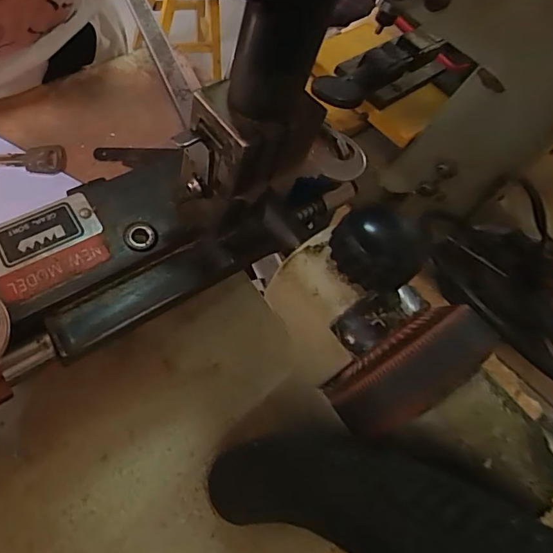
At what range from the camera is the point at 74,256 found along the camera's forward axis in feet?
0.444

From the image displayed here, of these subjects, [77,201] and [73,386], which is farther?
[73,386]

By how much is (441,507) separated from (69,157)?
0.261 m

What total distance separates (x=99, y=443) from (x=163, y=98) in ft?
0.777

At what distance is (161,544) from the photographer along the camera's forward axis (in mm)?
165

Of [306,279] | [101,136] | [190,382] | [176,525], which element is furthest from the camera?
[101,136]

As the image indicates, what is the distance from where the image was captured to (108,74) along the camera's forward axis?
314 mm

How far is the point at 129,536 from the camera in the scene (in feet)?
0.535

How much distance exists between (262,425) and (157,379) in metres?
0.041

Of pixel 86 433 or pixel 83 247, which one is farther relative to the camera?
pixel 86 433

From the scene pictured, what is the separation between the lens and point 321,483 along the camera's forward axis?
12.4 cm

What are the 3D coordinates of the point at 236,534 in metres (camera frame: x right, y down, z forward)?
(-0.017, 0.080, 0.173)

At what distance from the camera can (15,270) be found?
0.421 feet

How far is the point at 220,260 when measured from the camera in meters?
0.152

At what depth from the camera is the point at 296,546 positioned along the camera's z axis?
178 millimetres

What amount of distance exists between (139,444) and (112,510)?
21 millimetres

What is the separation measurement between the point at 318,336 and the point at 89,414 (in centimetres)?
9.5

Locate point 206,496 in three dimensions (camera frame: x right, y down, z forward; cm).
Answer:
(-2.7, 7.1, 17.5)

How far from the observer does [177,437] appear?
0.590ft

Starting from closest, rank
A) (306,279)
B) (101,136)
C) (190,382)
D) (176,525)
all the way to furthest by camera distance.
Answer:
(306,279) < (176,525) < (190,382) < (101,136)

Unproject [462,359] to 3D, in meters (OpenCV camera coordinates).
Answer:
(0.035, 0.015, 0.116)

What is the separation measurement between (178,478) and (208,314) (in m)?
0.059

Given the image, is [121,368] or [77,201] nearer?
[77,201]
